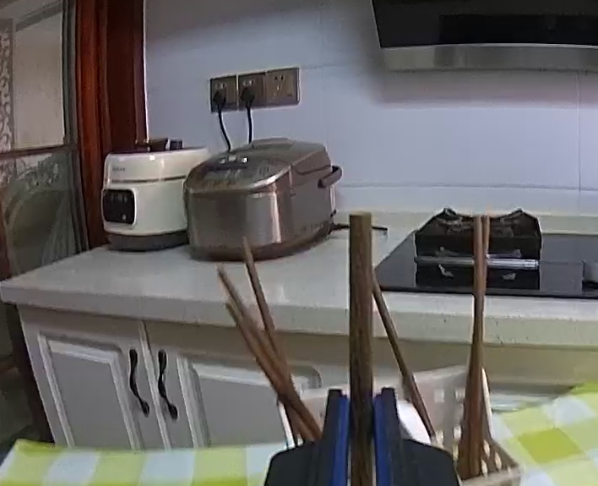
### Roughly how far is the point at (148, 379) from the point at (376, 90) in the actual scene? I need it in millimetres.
It's about 820 millimetres.

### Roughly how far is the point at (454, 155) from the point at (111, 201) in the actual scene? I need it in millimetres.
It's about 802 millimetres.

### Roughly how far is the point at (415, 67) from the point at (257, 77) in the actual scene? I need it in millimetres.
It's about 438 millimetres.

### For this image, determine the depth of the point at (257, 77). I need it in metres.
About 1.320 metres from the camera.

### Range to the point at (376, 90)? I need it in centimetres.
Its depth is about 120.7 centimetres.

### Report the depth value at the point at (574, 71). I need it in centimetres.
It's roughly 101.3 centimetres from the lens.

